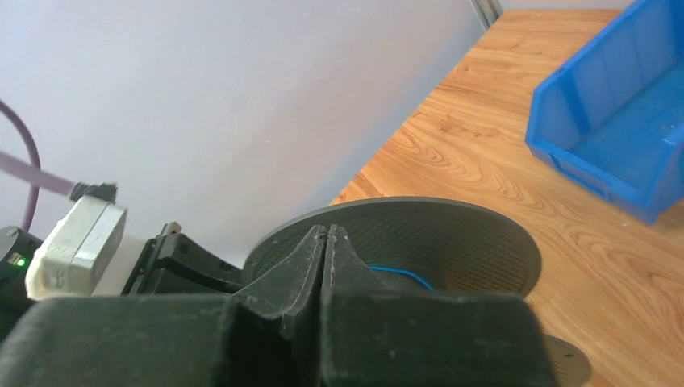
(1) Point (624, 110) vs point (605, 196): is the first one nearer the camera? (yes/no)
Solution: no
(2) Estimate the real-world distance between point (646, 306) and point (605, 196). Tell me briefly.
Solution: About 10.9cm, straight-line.
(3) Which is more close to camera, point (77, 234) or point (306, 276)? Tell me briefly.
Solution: Point (306, 276), I think.
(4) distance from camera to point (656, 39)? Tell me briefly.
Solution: About 39.1cm.
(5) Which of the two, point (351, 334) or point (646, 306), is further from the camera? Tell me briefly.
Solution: Farther: point (646, 306)
